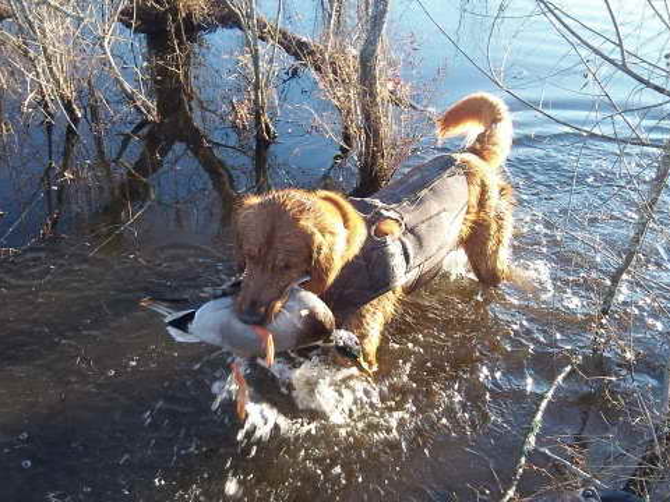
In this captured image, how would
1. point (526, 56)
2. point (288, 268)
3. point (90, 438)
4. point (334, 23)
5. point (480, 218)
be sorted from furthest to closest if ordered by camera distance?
point (526, 56) > point (334, 23) > point (480, 218) > point (90, 438) > point (288, 268)

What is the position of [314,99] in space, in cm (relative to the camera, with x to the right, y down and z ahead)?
(-30, -226, 887)

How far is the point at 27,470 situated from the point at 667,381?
3439 mm

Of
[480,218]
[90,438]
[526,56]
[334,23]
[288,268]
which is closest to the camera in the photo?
[288,268]

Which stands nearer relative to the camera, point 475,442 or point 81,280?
point 475,442

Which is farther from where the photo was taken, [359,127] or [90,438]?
[359,127]

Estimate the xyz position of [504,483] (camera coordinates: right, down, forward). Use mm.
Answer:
(1043, 1432, 3707)

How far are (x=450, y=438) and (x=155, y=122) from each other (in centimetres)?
589

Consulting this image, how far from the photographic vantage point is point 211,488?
11.3ft

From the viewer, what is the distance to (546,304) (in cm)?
540

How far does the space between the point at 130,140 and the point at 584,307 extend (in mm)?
5607

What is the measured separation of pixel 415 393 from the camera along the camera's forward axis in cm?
432

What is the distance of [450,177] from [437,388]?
60.9 inches

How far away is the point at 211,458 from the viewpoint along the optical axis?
3.63 m

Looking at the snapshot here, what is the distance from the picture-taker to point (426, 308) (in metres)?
5.27

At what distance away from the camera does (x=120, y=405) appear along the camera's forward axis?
3914 mm

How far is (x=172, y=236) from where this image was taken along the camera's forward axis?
576cm

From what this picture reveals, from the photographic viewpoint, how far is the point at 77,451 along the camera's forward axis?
3555 mm

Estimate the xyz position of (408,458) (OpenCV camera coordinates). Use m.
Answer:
(0.47, 1.32, 3.81)

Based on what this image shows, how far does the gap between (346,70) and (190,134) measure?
2439 millimetres

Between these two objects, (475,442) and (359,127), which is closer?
(475,442)

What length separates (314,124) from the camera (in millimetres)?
7687

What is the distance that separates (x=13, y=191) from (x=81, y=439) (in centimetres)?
356
